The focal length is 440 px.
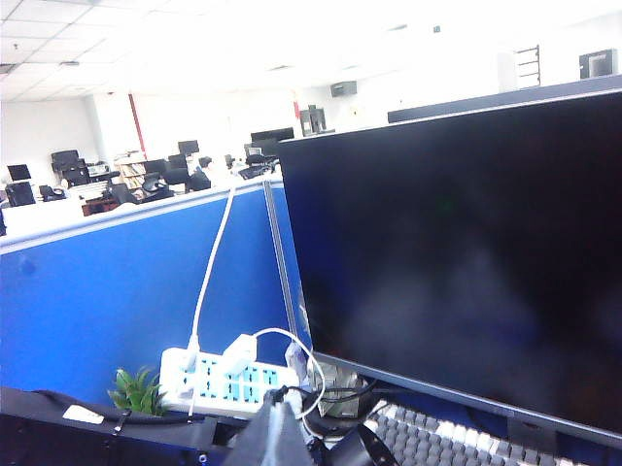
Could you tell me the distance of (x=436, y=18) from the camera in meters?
4.211

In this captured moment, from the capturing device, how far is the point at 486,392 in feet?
1.803

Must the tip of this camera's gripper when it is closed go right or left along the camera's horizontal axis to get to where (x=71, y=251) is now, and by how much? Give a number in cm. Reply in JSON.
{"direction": "left", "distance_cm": 36.5}

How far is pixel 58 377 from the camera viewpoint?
0.663 m

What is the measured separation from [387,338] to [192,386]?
0.337m

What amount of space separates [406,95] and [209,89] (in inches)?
111.45

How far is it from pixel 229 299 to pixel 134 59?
18.624 feet

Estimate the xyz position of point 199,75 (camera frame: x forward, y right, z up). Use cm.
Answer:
(615.1, -162.0, 217.0)

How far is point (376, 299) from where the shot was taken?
60.5 centimetres

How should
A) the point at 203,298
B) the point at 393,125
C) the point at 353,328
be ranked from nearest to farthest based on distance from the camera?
the point at 393,125, the point at 353,328, the point at 203,298

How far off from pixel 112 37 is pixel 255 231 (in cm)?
500.3

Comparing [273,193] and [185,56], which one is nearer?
[273,193]

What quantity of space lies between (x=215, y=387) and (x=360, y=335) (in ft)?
0.899

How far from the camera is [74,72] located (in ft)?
18.552

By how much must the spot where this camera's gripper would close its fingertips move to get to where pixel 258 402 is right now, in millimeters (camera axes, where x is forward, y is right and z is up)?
(676, -93, -261)

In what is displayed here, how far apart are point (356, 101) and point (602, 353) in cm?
588.9

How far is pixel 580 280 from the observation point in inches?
17.32

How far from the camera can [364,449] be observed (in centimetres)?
33.9

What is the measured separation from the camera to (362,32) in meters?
5.573

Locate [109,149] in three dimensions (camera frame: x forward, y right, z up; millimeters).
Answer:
(5928, -2766, 1103)

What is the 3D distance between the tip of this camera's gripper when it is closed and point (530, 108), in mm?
410

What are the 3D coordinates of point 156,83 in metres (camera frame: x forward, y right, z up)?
(6.097, -2.192, 2.029)

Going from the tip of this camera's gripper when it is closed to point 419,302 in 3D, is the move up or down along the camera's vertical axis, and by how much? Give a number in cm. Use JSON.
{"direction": "down", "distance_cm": 5.3}

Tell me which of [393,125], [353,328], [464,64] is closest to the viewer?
[393,125]

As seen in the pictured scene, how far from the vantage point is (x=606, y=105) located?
1.240 ft

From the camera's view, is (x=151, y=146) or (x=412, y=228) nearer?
(x=412, y=228)
